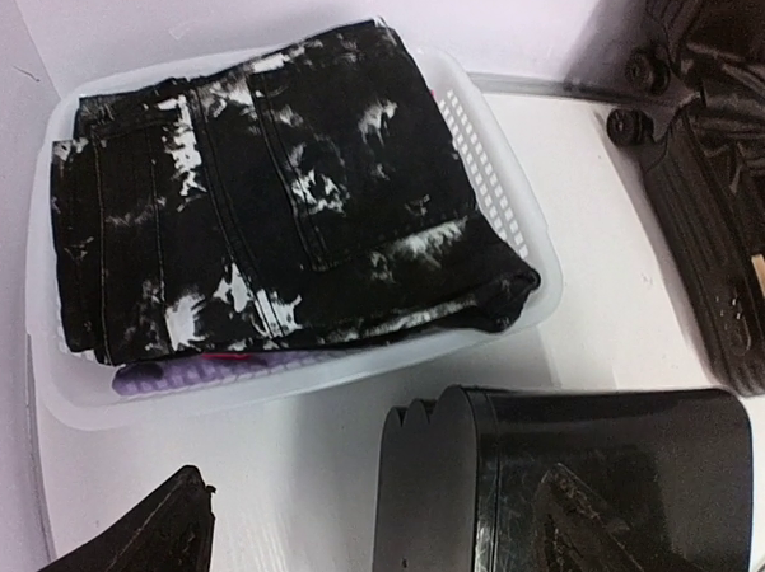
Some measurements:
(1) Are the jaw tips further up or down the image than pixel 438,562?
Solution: Up
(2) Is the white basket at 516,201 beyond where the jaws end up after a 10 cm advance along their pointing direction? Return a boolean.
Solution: True
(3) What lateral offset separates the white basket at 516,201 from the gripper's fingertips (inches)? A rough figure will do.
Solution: 4 in right
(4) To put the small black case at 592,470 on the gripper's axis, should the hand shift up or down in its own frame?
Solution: Down
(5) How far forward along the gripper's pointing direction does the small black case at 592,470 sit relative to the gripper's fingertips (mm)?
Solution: Approximately 41 mm
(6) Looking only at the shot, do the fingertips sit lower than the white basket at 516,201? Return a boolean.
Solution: True
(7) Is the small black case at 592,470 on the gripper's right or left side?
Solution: Right
